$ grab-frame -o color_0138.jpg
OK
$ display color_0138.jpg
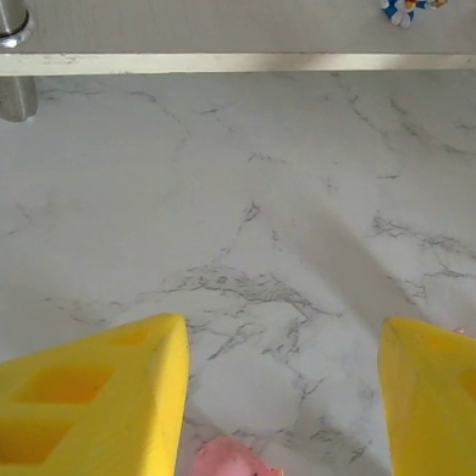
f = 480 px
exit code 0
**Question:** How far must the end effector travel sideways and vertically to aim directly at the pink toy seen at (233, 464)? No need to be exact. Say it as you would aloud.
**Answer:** one inch left; five inches down

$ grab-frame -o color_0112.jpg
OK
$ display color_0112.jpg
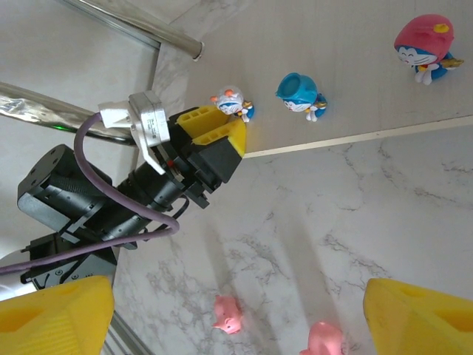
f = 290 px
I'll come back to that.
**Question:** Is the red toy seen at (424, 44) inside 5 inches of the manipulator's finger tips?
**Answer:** no

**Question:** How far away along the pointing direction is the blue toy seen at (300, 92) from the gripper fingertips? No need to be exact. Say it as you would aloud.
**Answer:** six inches

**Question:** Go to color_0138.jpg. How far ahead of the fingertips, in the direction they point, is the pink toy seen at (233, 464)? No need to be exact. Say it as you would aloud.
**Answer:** two inches

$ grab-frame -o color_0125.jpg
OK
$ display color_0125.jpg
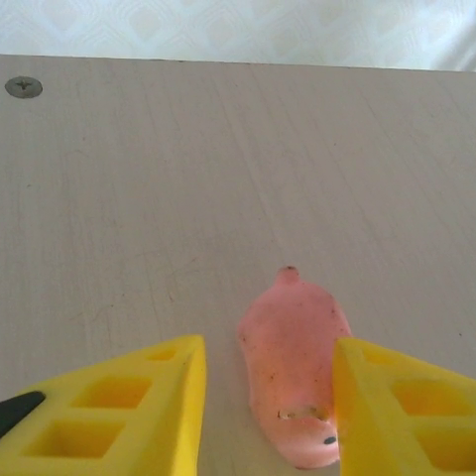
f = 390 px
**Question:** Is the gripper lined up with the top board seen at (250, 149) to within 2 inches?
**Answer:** yes

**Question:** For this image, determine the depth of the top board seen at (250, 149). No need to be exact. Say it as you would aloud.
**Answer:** six inches

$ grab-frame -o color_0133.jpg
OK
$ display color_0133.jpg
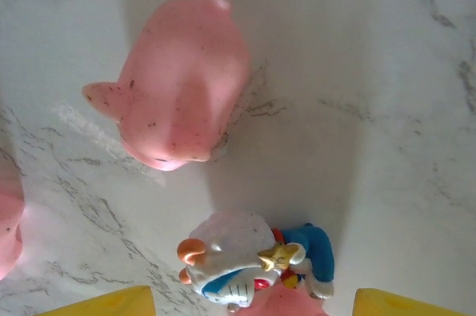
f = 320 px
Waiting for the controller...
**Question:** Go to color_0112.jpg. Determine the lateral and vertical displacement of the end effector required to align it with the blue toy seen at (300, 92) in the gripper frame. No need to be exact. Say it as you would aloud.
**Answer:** two inches right; two inches up

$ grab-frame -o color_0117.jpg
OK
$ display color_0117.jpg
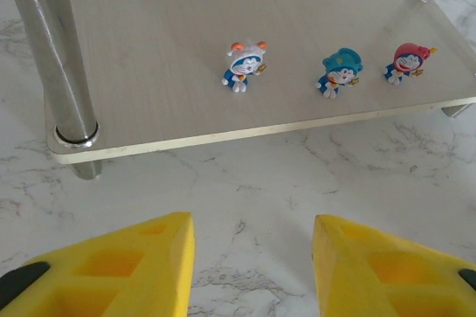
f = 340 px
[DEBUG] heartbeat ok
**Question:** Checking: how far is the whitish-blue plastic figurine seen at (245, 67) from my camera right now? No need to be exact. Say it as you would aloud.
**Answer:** eleven inches

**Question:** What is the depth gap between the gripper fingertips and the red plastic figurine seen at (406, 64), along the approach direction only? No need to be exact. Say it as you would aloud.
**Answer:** ten inches

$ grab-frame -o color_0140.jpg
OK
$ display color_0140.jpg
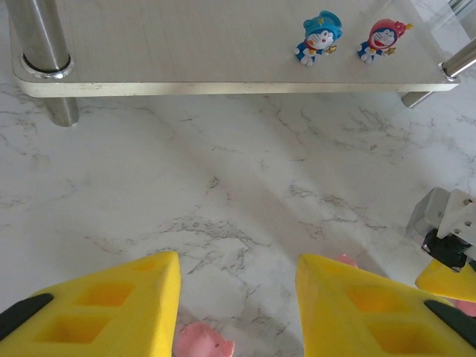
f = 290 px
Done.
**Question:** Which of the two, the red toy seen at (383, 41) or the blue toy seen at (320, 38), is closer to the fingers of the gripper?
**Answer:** the blue toy

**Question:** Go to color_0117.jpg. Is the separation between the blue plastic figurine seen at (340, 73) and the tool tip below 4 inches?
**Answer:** no

